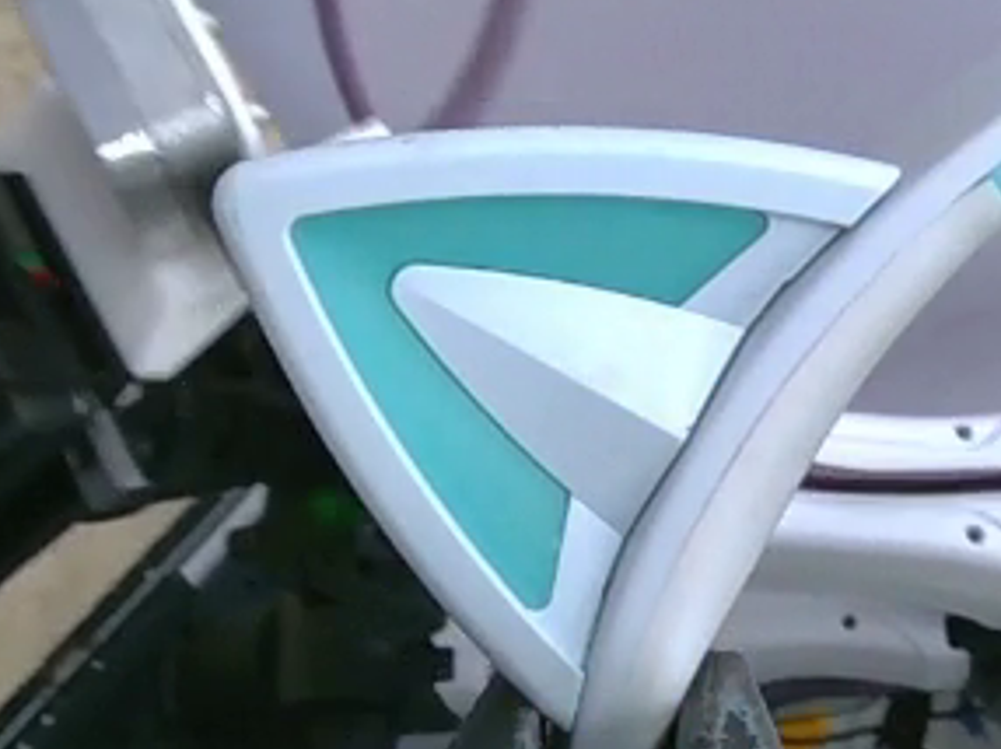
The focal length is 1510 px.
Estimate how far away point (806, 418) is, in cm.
11.9
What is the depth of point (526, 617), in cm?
12.0
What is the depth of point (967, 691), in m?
0.539
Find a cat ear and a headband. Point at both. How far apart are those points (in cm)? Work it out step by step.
Cat ear: pixel (512, 327), depth ≈ 11.7 cm
Headband: pixel (705, 498), depth ≈ 11.8 cm
Gap across the image ≈ 2.0 cm
Depth gap = 11.8 − 11.7 = 0.1 cm
Distance = √(gap across the image² + depth gap²) = √(2.0² + 0.1²) = 2.0 cm
